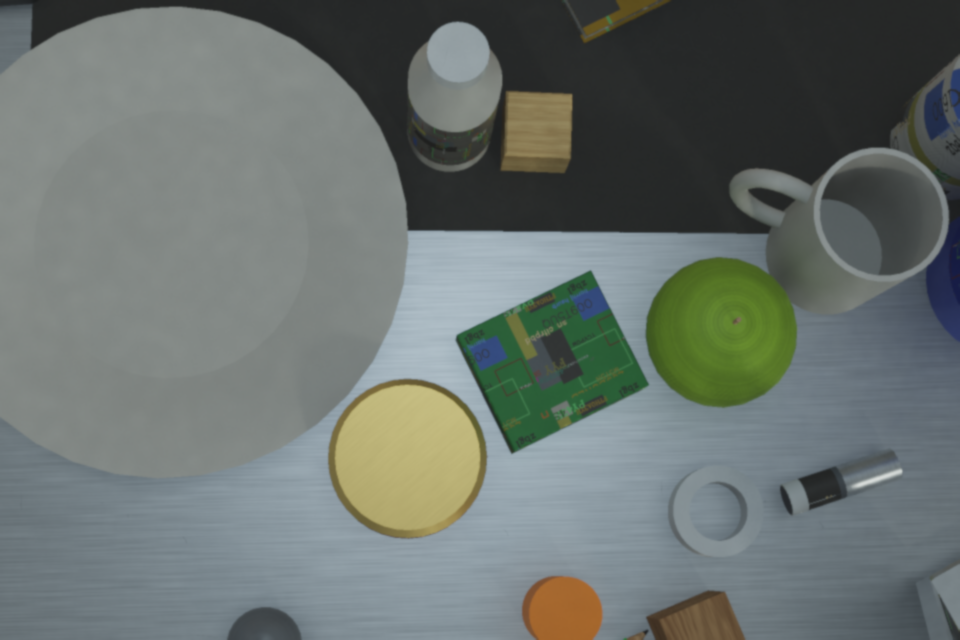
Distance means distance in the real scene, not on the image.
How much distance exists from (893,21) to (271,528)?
1.512 ft

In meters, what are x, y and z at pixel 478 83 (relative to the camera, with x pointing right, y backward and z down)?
(-0.001, -0.816, -0.117)

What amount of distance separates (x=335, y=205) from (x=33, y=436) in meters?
0.206

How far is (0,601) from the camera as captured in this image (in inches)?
35.19

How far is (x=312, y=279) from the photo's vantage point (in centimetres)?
92.1

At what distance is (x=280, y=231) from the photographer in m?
0.926

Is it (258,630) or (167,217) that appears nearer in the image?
(258,630)

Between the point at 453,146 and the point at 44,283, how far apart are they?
240 millimetres

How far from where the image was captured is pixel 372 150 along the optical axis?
92.2 centimetres

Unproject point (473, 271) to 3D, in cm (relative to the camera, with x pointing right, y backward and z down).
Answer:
(-0.4, -93.2, -2.7)

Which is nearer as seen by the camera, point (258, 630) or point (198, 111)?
point (258, 630)

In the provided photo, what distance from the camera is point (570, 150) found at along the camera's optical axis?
908 millimetres

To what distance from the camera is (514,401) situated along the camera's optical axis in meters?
0.897

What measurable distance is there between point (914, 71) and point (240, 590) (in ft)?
1.589

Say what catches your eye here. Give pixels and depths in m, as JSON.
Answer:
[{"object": "box", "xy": [551, 361], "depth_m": 0.901}, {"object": "bottle", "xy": [453, 98], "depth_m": 0.820}]

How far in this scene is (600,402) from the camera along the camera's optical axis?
89.9cm

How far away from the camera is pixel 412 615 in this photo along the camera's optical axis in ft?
2.963
